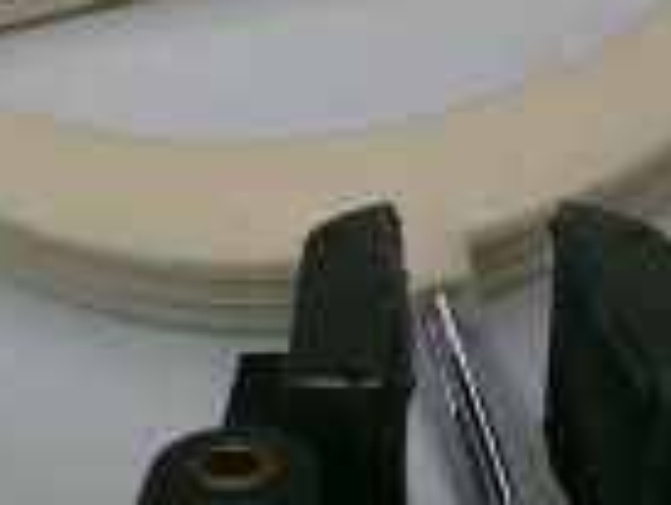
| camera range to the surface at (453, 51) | 15 cm. |
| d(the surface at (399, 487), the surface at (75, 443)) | 6 cm. |
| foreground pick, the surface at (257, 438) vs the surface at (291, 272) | The surface at (257, 438). |
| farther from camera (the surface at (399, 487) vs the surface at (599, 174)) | The surface at (599, 174). |
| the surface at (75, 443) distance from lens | 12 cm. |
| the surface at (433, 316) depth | 11 cm. |
